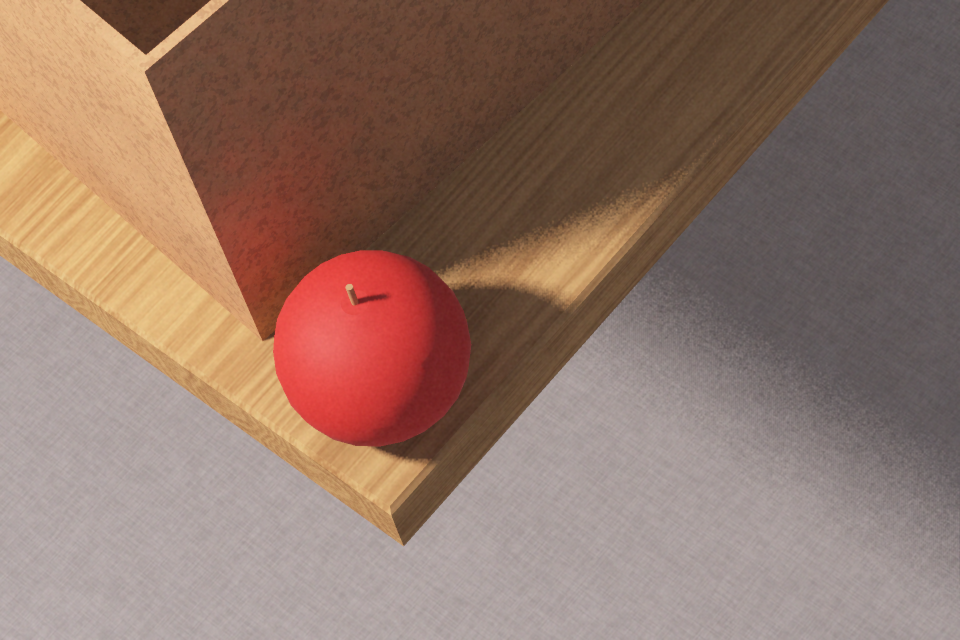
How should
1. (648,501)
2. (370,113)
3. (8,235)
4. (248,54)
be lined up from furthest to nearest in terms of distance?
(648,501), (8,235), (370,113), (248,54)

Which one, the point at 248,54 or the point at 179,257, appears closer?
the point at 248,54

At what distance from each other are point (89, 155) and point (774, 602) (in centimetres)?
73.8

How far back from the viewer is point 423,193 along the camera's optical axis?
1057 millimetres

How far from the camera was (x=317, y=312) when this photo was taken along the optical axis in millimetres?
968

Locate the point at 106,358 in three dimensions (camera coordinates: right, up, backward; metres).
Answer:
(-0.238, -0.025, -1.826)

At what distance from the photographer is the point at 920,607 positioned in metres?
1.655

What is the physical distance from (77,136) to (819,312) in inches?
31.99

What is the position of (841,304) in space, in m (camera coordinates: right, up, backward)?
(0.222, 0.010, -1.764)

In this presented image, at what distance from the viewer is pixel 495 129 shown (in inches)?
41.98

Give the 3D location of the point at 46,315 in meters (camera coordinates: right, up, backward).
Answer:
(-0.280, 0.003, -1.850)

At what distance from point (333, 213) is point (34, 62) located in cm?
11.7

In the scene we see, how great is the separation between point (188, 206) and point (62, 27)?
80 millimetres

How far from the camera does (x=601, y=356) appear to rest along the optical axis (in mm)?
1771

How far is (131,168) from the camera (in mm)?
1003

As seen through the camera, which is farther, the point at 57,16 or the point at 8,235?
the point at 8,235

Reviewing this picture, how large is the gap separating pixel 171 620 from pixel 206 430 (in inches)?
5.09

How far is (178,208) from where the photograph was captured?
99.1cm

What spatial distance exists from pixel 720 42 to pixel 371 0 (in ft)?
0.560

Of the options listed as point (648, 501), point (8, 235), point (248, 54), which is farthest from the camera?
point (648, 501)

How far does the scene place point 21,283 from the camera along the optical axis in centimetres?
186.5

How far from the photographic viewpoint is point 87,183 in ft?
3.541

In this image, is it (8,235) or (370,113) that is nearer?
(370,113)
